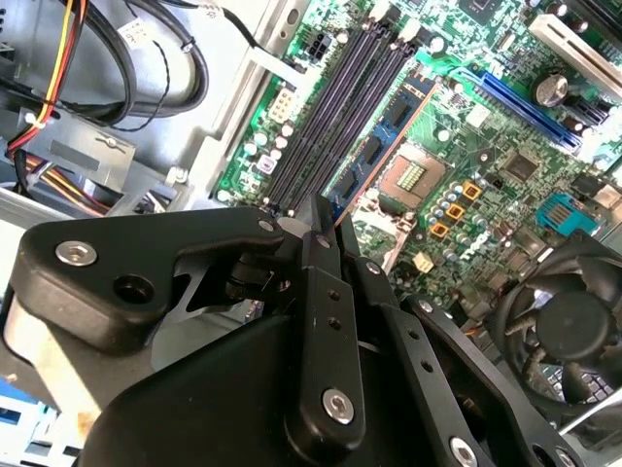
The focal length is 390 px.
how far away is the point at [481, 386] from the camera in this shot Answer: approximately 94 mm
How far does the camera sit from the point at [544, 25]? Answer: approximately 221 mm
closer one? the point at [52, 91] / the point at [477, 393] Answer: the point at [477, 393]
